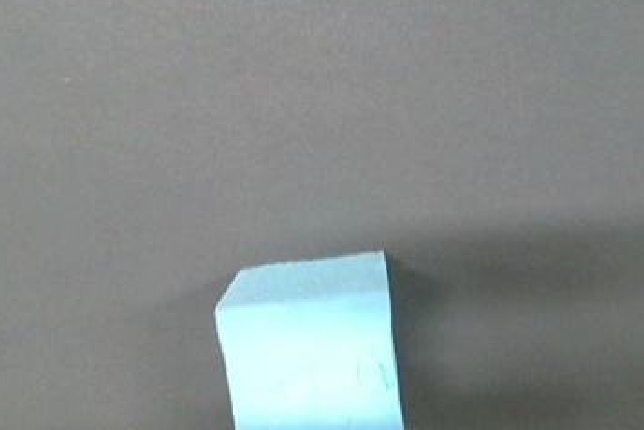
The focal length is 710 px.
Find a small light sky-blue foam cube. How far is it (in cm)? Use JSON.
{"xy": [304, 325], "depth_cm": 22.5}
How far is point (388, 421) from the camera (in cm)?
22.8
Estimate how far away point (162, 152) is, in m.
0.276
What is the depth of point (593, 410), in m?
0.292
